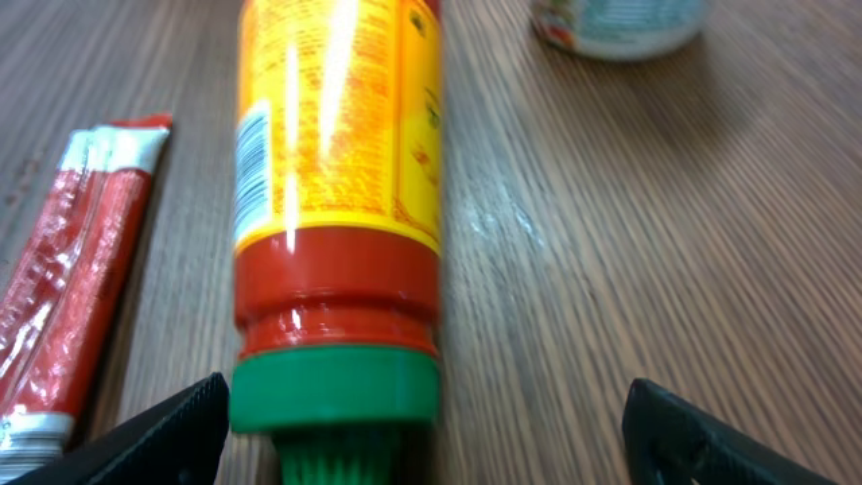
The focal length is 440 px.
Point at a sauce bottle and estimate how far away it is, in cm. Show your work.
Position in the image: (337, 217)
Endpoints: (234, 239), (439, 243)
Apparent size = sqrt((439 - 234)^2 + (243 - 239)^2) = 205 px
Real size ≈ 4.2 cm
Distance from the camera = focal length * real size / apparent size = 440 * 4.2 / 205 = 9.0 cm
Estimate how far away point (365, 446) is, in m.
0.075
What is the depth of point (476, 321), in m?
0.116
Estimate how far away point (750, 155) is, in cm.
13.7
